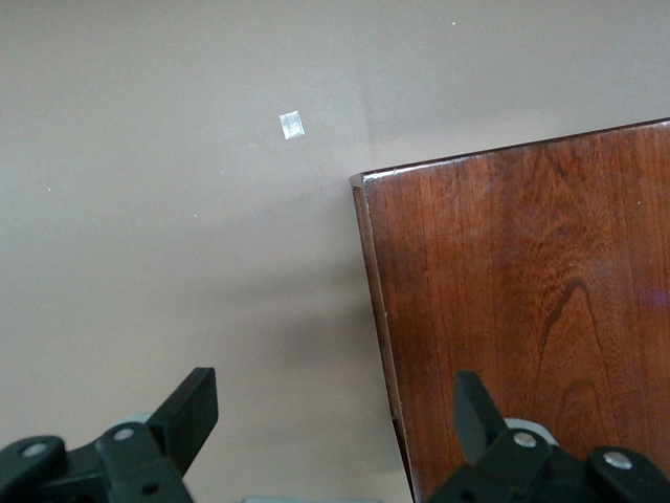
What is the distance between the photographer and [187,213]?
508 mm

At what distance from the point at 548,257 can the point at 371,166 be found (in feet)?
0.829

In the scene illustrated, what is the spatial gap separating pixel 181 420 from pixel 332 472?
0.522 meters

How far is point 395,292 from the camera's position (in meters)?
0.318

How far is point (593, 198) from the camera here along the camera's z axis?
12.29 inches

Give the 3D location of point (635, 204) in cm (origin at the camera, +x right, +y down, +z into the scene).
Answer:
(23.3, -4.0, 31.4)

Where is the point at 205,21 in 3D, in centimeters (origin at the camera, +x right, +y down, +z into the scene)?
(-15.6, -27.5, 47.2)

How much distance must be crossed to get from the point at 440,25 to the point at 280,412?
1.759 feet

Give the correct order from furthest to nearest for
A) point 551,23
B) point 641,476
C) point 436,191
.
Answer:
1. point 551,23
2. point 436,191
3. point 641,476

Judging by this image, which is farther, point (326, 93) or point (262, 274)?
point (262, 274)

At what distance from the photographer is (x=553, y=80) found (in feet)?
1.628

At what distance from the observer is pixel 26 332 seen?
20.75 inches

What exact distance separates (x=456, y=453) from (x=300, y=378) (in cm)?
25.7

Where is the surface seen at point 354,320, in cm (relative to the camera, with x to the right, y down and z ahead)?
(2.1, 8.5, 54.0)

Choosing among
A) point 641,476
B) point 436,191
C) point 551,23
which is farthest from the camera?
point 551,23

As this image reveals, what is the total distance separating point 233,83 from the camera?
1.590 feet

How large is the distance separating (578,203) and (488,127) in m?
0.225

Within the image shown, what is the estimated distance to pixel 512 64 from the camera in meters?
0.492

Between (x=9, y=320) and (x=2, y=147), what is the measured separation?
21.9 cm

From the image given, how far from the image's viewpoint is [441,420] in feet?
1.109

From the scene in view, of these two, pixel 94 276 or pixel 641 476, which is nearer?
pixel 641 476

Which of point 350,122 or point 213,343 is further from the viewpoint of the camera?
point 213,343

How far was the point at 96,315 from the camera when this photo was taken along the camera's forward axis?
526 millimetres
